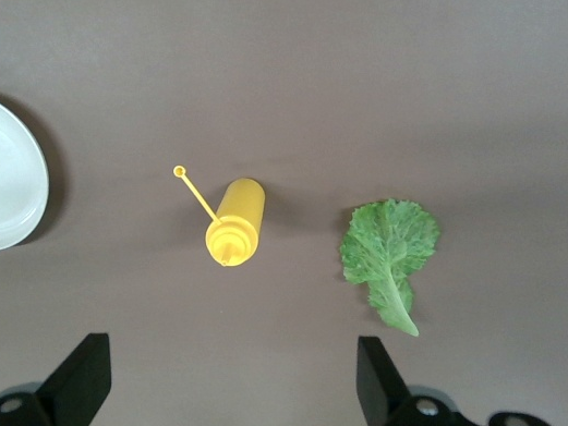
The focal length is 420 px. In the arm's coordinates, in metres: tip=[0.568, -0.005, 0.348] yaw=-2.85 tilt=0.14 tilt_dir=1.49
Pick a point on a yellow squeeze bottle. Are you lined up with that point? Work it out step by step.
Yellow squeeze bottle: at (232, 234)
Where the gripper would land: (268, 170)
Gap right in the picture ~ -0.027 m
Gap up in the picture ~ -0.026 m
Picture right, in the arm's axes = (cos(yaw), sin(yaw)) = (cos(-2.85), sin(-2.85)) = (-0.958, -0.287)
Picture up, in the arm's axes = (-sin(yaw), cos(yaw)) = (0.287, -0.958)
Move = gap right * picture right + gap up * picture up = -0.027 * (-0.958, -0.287) + (-0.026) * (0.287, -0.958) = (0.018, 0.033) m
New position = tip + move = (0.568, -0.005) + (0.018, 0.033) = (0.586, 0.028) m
Length of the move = sqrt(0.018**2 + 0.033**2) = 0.038 m
Lined up (within 0.02 m)? 0.038 >= 0.02, so no
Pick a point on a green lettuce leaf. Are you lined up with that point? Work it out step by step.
Green lettuce leaf: at (389, 240)
Where the gripper would land: (268, 170)
Gap right in the picture ~ 0.141 m
Gap up in the picture ~ -0.079 m
Picture right, in the arm's axes = (cos(yaw), sin(yaw)) = (cos(-2.85), sin(-2.85)) = (-0.958, -0.287)
Picture up, in the arm's axes = (-sin(yaw), cos(yaw)) = (0.287, -0.958)
Move = gap right * picture right + gap up * picture up = 0.141 * (-0.958, -0.287) + (-0.079) * (0.287, -0.958) = (-0.158, 0.035) m
New position = tip + move = (0.568, -0.005) + (-0.158, 0.035) = (0.410, 0.030) m
Length of the move = sqrt((-0.158)**2 + 0.035**2) = 0.162 m
Lined up (within 0.02 m)? 0.162 >= 0.02, so no
